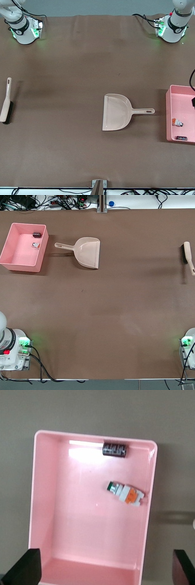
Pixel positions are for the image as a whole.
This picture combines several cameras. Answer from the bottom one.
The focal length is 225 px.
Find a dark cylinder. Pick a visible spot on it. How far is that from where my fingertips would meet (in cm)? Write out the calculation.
Where the fingertips would meet: pixel (106, 562), depth ≈ 16.4 cm
Dark cylinder: pixel (114, 449), depth ≈ 50.5 cm
Ahead = object depth - fingertip depth = 50.5 - 16.4 = 34.1 cm
Right of the fingertips ≈ -0.5 cm
Down from the fingertips ≈ -12.7 cm
Total distance = sqrt(ahead^2 + right^2 + down^2) = sqrt(34.1^2 + (-0.5)^2 + (-12.7)^2) = 36.4 cm
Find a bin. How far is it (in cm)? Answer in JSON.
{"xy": [44, 510], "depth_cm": 51.1}
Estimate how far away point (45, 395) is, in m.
0.539
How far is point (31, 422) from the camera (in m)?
0.548
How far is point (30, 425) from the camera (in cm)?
54.9
